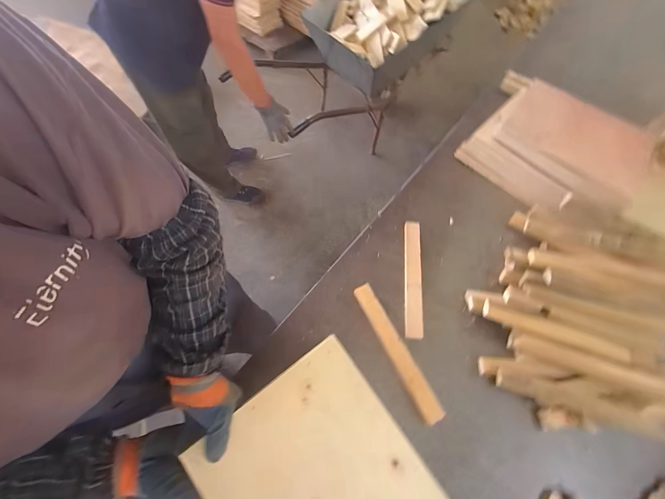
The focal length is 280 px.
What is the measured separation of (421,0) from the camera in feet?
4.93

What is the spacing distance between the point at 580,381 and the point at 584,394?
2.3 cm

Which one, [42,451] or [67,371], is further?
[42,451]

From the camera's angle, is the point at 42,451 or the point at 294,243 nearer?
the point at 42,451

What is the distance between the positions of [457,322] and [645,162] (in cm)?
76.9

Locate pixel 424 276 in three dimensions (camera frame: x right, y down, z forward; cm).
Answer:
(21.5, 6.3, 66.1)

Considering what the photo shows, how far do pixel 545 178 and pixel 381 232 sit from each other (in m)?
0.46

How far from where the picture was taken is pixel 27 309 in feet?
0.63

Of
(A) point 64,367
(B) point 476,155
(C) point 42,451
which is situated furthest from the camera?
(B) point 476,155

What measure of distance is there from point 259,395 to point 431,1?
199.0 centimetres

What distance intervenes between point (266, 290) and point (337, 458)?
3.443 feet

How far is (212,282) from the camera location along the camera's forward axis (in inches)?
15.95

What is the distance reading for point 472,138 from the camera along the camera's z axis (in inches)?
33.33

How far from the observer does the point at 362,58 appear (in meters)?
1.42

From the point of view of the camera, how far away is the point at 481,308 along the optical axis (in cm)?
59.6

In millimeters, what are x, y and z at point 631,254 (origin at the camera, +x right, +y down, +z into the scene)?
(687, 10, 650)

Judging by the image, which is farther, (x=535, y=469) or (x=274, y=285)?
(x=274, y=285)

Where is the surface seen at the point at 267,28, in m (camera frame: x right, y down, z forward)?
(-0.487, -1.648, 2.109)

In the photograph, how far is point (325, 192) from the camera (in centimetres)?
174.8

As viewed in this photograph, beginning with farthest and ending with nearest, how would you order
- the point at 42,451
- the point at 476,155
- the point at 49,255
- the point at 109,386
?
the point at 476,155
the point at 42,451
the point at 109,386
the point at 49,255

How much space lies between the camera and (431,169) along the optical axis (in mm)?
827

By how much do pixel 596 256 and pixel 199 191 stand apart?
0.84m

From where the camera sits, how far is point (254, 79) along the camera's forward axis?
99.3cm
